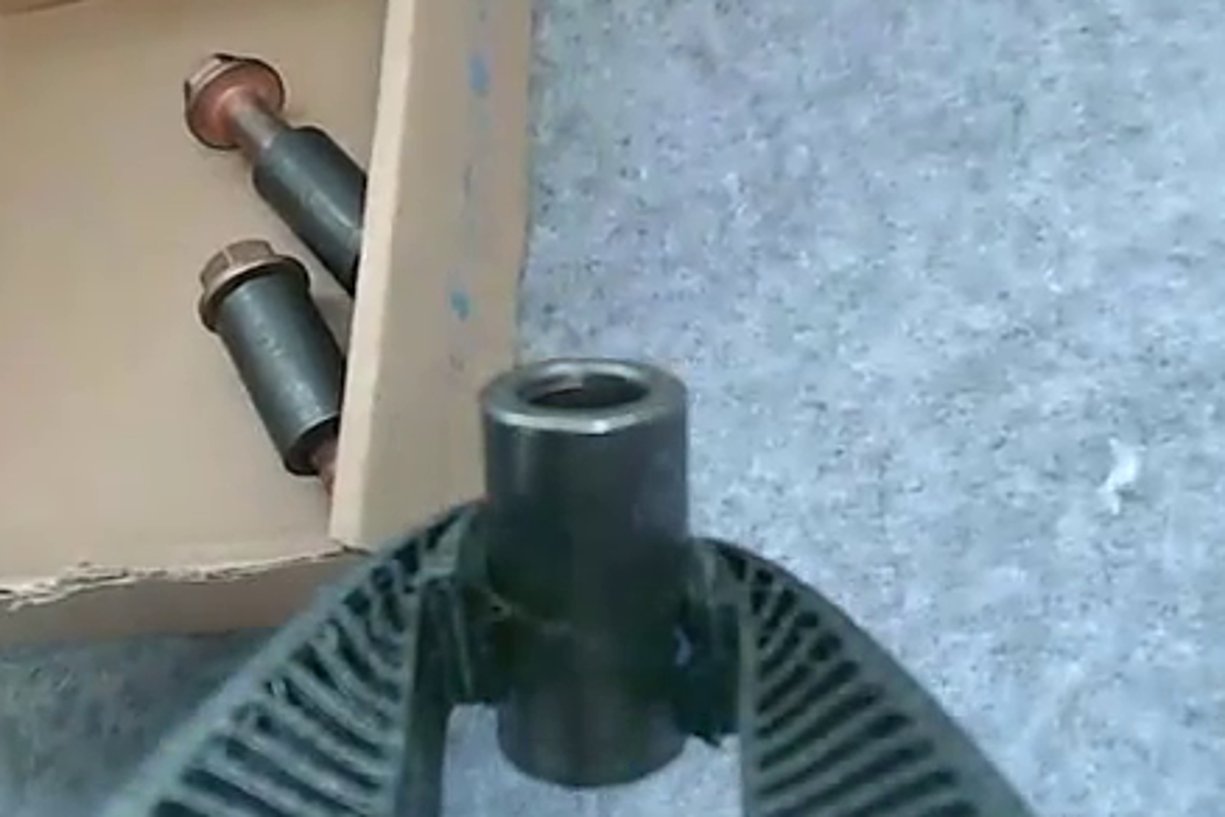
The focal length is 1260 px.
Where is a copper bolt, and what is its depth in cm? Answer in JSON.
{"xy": [233, 96], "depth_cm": 25.2}
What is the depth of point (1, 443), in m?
0.253
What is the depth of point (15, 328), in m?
0.263
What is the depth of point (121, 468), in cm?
24.3
